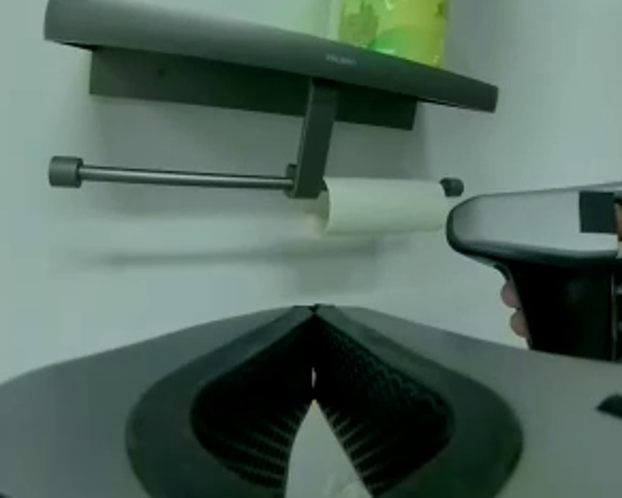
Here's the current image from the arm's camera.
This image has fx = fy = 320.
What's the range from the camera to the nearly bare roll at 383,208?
209 mm
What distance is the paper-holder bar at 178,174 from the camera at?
163 mm
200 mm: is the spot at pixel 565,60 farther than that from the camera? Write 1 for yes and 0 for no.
1
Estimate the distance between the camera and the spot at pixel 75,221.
215 mm
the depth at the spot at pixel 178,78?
194 mm
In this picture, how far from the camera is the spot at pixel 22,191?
190 mm
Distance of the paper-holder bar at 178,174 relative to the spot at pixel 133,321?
171 mm
